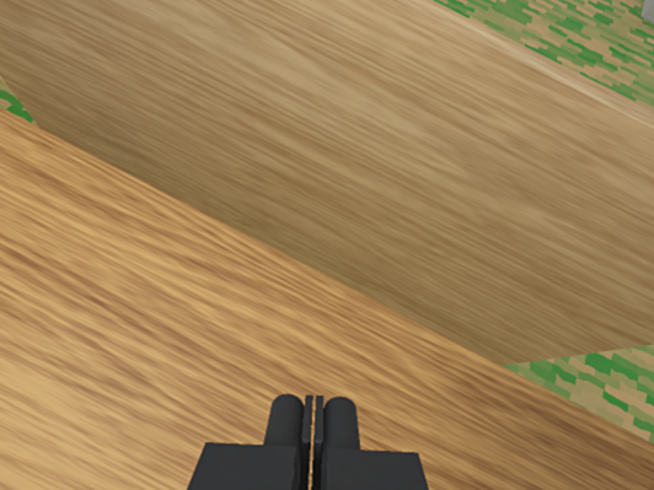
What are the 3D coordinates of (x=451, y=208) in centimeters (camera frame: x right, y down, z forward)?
(17.4, -5.1, 58.7)

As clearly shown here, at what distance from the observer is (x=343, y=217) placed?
0.752 m

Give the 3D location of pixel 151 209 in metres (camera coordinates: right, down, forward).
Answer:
(-0.162, -0.033, 0.389)

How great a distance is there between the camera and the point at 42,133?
39.6 cm

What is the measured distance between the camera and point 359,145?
557 mm

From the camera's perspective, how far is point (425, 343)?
15.42 inches

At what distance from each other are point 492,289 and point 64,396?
0.640 metres

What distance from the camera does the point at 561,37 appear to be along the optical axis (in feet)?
6.285

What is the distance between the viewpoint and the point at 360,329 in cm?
38.5

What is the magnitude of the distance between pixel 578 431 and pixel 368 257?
0.505 meters

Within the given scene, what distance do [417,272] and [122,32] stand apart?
0.618 meters

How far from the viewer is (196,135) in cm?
73.1

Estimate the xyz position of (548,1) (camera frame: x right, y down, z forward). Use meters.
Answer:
(1.057, -1.159, 1.990)

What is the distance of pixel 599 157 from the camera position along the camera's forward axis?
41.2cm

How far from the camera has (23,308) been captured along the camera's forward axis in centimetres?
34.2
